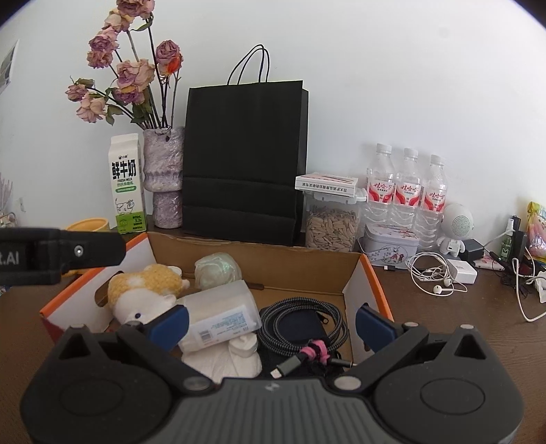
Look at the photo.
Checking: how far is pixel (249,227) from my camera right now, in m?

around 0.519 m

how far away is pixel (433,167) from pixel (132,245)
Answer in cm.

around 58.2 cm

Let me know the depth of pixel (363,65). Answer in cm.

around 46.7 cm

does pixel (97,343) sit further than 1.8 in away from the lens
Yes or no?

yes

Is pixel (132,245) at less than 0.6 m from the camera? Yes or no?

yes

